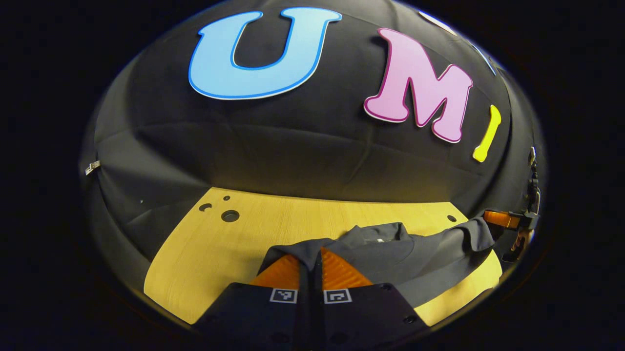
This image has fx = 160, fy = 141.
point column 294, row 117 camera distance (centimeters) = 31
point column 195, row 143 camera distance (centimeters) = 33
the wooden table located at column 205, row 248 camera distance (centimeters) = 26
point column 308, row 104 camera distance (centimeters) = 29
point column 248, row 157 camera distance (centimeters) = 38
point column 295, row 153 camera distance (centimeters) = 38
